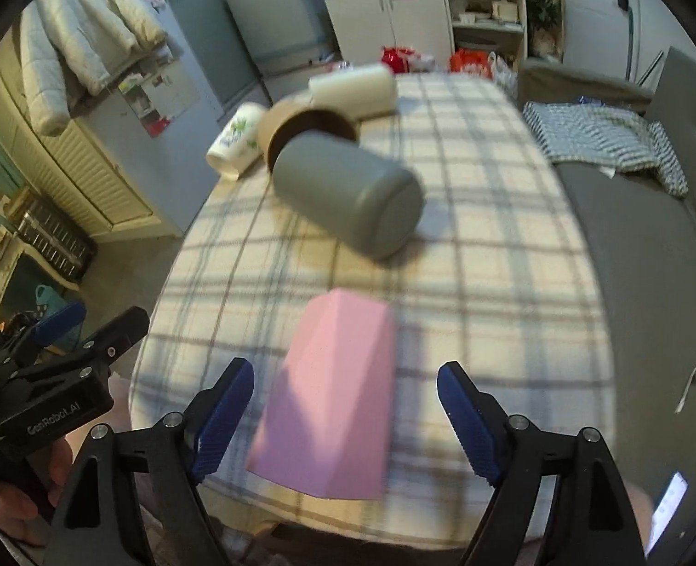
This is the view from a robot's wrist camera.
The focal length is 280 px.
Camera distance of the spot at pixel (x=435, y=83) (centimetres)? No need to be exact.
Close to 48 centimetres.
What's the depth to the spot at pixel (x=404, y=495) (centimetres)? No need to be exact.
I'd estimate 18 centimetres.
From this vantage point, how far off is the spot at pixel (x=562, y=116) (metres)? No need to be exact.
The spot at pixel (x=562, y=116) sits about 0.63 metres away.
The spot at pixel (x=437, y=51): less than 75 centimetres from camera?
nope
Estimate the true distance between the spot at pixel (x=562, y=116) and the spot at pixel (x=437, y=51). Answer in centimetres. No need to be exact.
Around 107 centimetres, point to point.
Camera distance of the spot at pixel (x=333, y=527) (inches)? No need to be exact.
It's roughly 7 inches from the lens.
